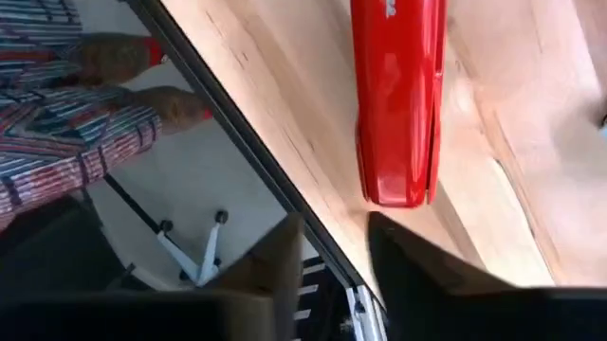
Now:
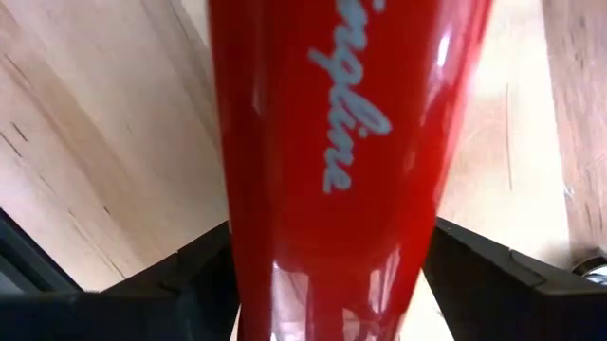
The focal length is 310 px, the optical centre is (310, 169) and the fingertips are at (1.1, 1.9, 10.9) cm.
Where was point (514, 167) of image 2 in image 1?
[542, 37]
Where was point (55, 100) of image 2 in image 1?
[261, 35]
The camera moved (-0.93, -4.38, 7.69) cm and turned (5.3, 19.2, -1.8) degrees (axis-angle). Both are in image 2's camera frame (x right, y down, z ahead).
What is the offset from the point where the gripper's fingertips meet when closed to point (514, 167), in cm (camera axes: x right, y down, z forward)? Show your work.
In image 1: (542, 37)
Lens distortion: small
With the camera's turn undone = (542, 37) rotated by (-5.3, -19.2, 1.8) degrees = (407, 92)
Shift in x = 407 - 514 = -107 px
Pixels from centre = 407 - 310 = 97 px
Depth = (focal length * move right - pixels from centre * move ahead) / shift = (310 * (-0.93) - 97 * 7.69) / (-107) = (-288.3 - 745.93) / (-107) = -1034.23 / (-107) = 9.7 cm
Right of the camera = (x - centre x) * depth / focal length = (514 - 310) * 9.7 / 310 = 6.4 cm
Down from the camera = (y - centre y) * depth / focal length = (167 - 169) * 9.7 / 310 = -0.1 cm
Offset = (right, down, depth) - fingertips = (6.4, -0.1, 9.7) - (1.1, 1.9, 10.9) = (5.3, -2.0, -1.2) cm
Between the fingers? no
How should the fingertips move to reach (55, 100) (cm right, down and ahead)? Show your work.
In image 1: (261, 35)
Lens distortion: small
With the camera's turn undone = (261, 35) rotated by (-5.3, -19.2, 1.8) degrees = (153, 52)
Shift in x = 153 - 55 = 98 px
Pixels from centre = 153 - 310 = -157 px
Depth = (focal length * move right - pixels from centre * move ahead) / shift = (310 * (-0.93) - (-157) * 7.69) / 98 = (-288.3 - (-1207.33)) / 98 = 919.03 / 98 = 9.4 cm
Right of the camera: about -7.9 cm
Down from the camera: about -2.1 cm
Offset = (right, down, depth) - fingertips = (-7.9, -2.1, 9.4) - (1.1, 1.9, 10.9) = (-9.0, -4.0, -1.5) cm
Between the fingers? no
